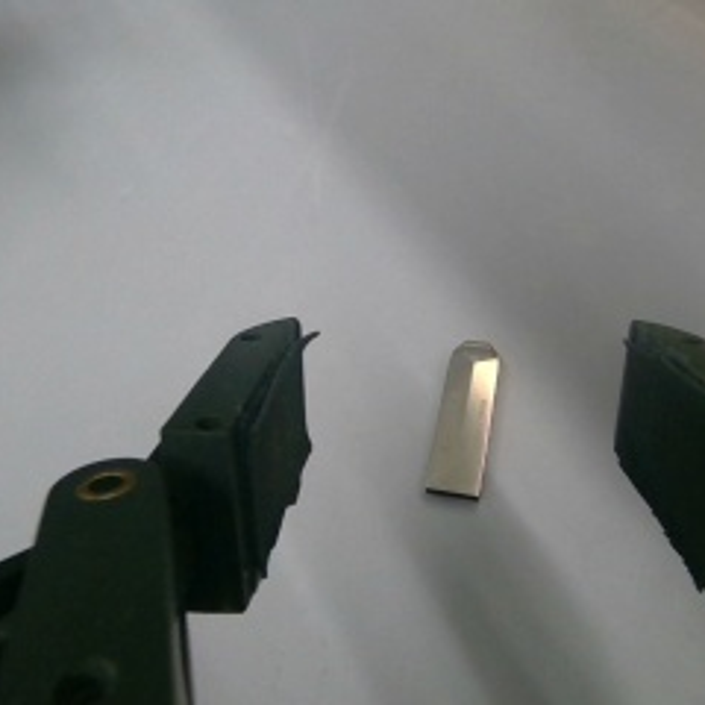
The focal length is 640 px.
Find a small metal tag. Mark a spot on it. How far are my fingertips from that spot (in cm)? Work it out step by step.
Where the fingertips would meet: pixel (463, 401), depth ≈ 11.2 cm
Small metal tag: pixel (462, 427), depth ≈ 14.8 cm
Forward = object depth - fingertip depth = 14.8 - 11.2 = 3.6 cm
Right of the fingertips ≈ 0.3 cm
Down from the fingertips ≈ 0.9 cm
Distance = √(forward² + right² + down²) = √(3.6² + 0.3² + 0.9²) = 3.7 cm
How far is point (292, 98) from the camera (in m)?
0.21
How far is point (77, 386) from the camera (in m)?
0.17
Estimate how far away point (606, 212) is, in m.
0.17
